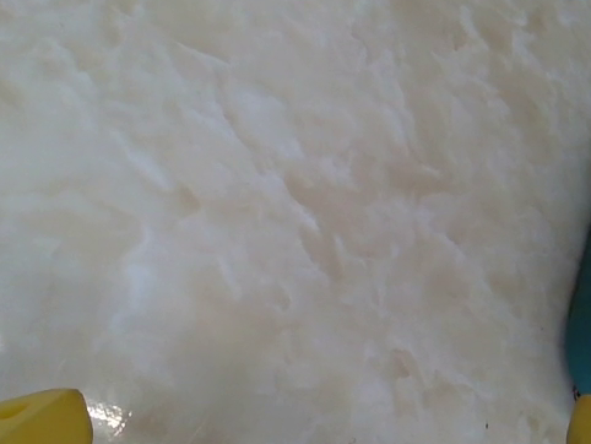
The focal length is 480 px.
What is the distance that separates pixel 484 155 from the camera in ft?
0.940

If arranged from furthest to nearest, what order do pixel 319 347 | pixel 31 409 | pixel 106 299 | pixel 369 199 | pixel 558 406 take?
pixel 558 406, pixel 369 199, pixel 319 347, pixel 106 299, pixel 31 409

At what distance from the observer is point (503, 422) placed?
23.9 cm

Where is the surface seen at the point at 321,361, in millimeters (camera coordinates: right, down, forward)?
(11, 59, 202)

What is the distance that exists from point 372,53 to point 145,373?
197 mm

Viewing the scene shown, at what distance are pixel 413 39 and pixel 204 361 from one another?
216 mm

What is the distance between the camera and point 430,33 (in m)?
0.292

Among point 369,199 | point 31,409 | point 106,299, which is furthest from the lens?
point 369,199

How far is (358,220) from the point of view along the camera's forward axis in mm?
230

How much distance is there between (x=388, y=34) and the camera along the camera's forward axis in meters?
0.273

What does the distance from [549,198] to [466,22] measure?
0.417 ft

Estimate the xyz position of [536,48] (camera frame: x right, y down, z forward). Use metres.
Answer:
(0.176, -0.127, 0.345)

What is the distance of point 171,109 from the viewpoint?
20.1 cm

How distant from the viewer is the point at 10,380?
152mm

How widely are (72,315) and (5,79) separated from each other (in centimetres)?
8.6

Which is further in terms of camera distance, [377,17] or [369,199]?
[377,17]

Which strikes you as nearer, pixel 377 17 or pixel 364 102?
pixel 364 102

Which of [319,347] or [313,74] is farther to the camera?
[313,74]

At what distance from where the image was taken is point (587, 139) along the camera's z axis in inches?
13.71

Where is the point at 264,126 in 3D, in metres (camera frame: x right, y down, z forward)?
(-0.014, -0.042, 0.219)

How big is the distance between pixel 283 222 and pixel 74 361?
96 mm

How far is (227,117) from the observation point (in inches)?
8.35

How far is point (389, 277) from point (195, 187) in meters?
0.100
